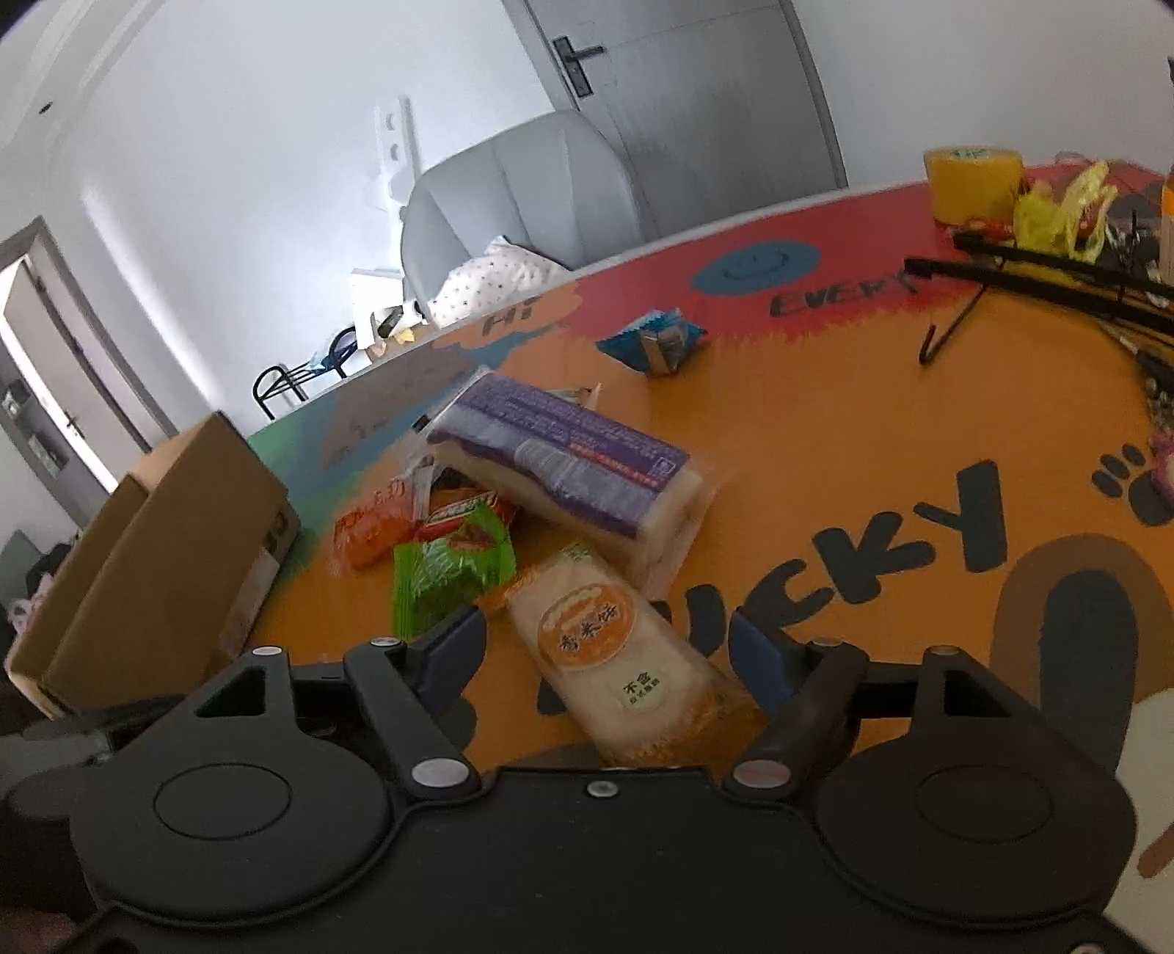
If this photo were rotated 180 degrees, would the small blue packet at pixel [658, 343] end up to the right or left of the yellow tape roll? right
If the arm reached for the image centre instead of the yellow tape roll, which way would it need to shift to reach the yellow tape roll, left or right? right
